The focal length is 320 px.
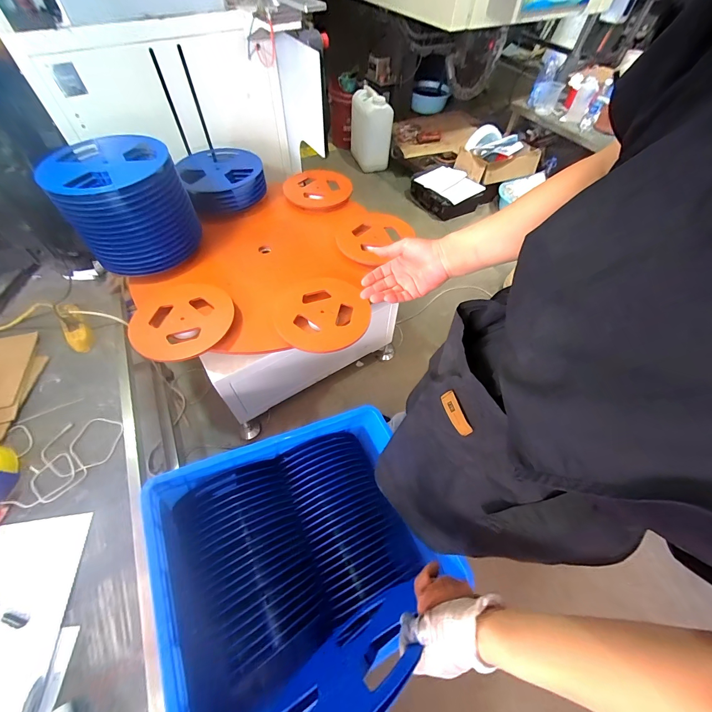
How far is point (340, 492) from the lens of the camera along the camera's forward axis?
82.8 cm

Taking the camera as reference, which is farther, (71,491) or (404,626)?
(71,491)

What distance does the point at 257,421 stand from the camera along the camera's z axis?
1259 mm

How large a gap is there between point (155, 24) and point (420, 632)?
1.634 m

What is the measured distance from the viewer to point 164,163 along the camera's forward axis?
0.850 metres

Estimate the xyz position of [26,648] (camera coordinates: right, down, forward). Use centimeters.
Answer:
(-57.8, 51.3, 56.8)

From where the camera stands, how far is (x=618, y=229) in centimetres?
20.3

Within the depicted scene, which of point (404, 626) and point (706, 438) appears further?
point (404, 626)

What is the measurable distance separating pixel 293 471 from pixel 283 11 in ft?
4.329

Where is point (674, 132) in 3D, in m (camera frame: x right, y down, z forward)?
(0.182, -0.128, 0.185)

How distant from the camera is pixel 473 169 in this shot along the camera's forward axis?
2139 millimetres

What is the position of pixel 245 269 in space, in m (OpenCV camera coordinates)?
(-0.365, -0.286, 1.067)

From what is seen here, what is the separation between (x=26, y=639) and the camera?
575 mm

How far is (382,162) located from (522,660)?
2732 mm

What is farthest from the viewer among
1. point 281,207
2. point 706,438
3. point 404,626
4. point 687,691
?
point 281,207

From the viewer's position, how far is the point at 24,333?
95.7cm

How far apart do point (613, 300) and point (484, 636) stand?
36.4cm

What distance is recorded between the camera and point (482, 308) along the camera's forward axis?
448 mm

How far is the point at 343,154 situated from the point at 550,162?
142.6 centimetres

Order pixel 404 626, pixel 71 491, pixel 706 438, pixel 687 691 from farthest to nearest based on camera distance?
pixel 71 491, pixel 404 626, pixel 687 691, pixel 706 438

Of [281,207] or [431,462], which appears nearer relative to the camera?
[431,462]

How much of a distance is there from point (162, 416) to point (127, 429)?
498 millimetres

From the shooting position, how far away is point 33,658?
560 millimetres
